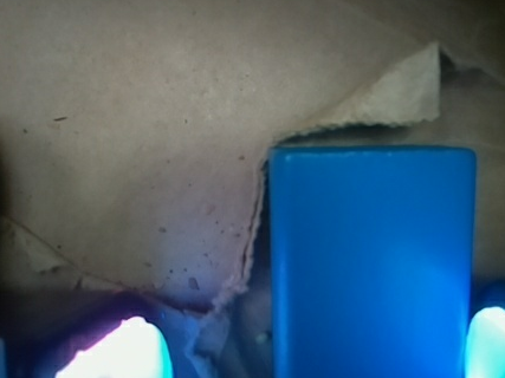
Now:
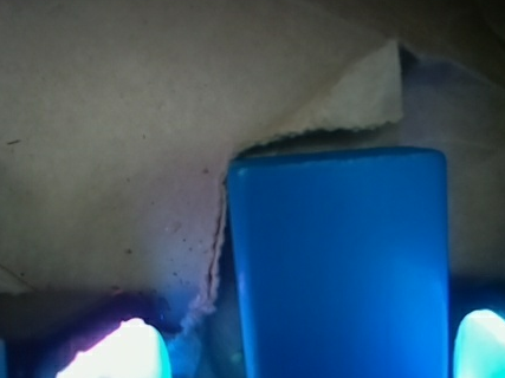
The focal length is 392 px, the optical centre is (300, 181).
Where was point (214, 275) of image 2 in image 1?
[248, 257]
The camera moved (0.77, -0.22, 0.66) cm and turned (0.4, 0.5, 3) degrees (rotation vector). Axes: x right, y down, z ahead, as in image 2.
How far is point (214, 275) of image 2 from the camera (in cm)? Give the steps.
Match in image 1: (248, 257)
Lens distortion: small
With the camera's turn undone = (248, 257) rotated by (-0.4, -0.5, -3) degrees = (249, 263)
Disparity in x = 249 - 214 = 35 px
Pixels from centre = 249 - 300 = -51 px
Depth = (focal length × move right - pixels from centre × move ahead) / disparity = (392 × 0.77 - (-51) × 0.66) / 35 = (301.84 - (-33.66)) / 35 = 335.5 / 35 = 9.6 cm
